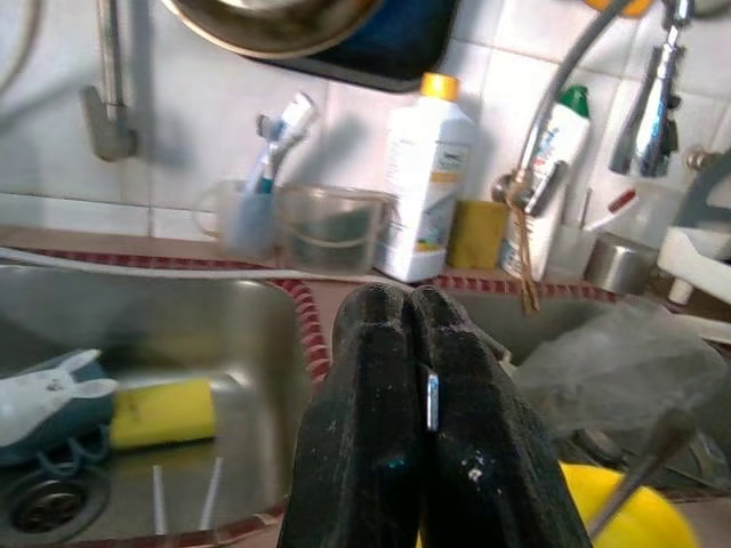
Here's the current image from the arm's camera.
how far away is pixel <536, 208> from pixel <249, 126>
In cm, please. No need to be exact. Roughly 35 centimeters in a straight line.
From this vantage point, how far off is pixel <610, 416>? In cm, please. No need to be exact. 53 centimeters, roughly.
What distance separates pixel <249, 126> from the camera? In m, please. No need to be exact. It's 0.52 meters away.
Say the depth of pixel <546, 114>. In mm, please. Roughly 557 millimeters from the viewpoint.
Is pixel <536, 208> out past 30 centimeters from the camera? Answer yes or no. yes
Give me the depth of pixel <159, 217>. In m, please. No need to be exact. Roughly 0.53 meters from the viewpoint.
